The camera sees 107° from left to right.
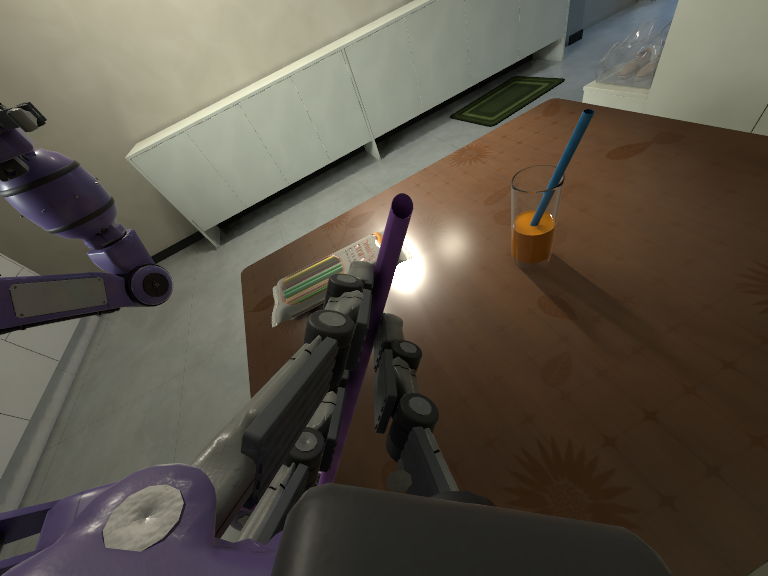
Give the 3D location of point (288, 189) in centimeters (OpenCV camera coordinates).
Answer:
(-94.5, -97.4, 282.1)

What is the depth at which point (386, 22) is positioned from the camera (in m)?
2.032

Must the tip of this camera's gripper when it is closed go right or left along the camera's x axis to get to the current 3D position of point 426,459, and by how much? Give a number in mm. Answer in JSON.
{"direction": "right", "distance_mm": 21}

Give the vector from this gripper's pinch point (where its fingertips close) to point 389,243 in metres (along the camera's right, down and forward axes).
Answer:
(0.011, -0.051, -0.011)

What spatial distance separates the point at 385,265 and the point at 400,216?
26mm

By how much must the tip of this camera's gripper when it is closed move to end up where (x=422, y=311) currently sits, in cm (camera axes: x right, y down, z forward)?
(7.5, 1.2, 34.0)

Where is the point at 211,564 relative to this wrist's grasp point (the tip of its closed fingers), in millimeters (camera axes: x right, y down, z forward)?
(-11, 2, -119)

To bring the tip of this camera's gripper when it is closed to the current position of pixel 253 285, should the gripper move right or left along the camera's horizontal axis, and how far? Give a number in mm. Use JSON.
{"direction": "left", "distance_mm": 311}

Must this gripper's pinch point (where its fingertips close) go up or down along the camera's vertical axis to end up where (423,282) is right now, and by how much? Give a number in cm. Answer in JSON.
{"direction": "up", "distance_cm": 3.9}

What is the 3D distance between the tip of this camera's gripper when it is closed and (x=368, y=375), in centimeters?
31.6

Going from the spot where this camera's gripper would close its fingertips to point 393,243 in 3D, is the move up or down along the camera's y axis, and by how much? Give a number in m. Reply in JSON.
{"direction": "up", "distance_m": 0.051}

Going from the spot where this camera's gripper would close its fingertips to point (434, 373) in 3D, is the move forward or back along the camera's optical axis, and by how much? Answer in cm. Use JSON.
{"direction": "forward", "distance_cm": 26.5}

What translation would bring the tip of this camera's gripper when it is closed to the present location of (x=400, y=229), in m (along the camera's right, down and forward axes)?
(0.017, -0.057, -0.014)

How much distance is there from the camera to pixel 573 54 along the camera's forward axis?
2.754m

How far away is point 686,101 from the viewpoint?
104.9 cm

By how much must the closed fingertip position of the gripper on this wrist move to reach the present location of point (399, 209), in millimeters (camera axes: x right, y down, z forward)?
(16, -68, -7)

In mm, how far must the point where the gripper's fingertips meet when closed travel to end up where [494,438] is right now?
282

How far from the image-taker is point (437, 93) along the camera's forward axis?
2.469m

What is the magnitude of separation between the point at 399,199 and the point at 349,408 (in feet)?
0.425
